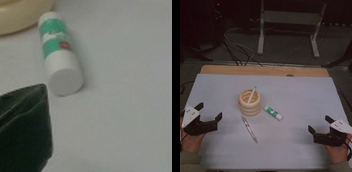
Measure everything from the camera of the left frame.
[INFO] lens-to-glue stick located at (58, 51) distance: 25.7 centimeters
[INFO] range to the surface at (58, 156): 21.0 centimeters
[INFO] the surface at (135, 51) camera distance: 28.1 centimeters
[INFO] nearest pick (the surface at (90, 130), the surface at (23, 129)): the surface at (23, 129)
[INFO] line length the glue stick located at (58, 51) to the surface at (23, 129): 18.3 centimeters
